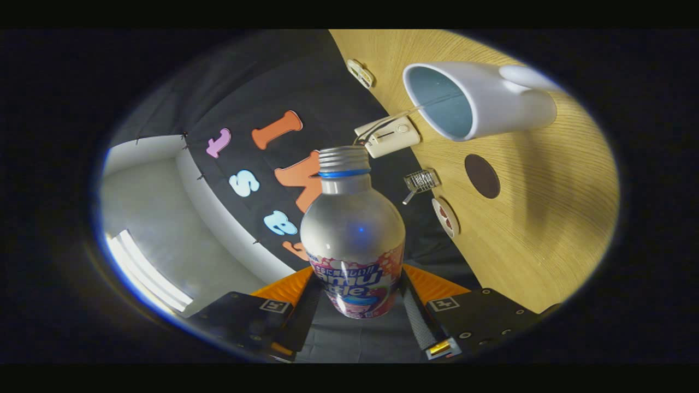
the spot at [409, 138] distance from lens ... 16.1 in
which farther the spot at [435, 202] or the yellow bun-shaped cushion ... Not visible
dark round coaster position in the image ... [482, 176]
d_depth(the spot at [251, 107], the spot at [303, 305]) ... 21.6 in
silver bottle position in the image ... [352, 229]
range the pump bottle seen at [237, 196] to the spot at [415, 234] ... Not found
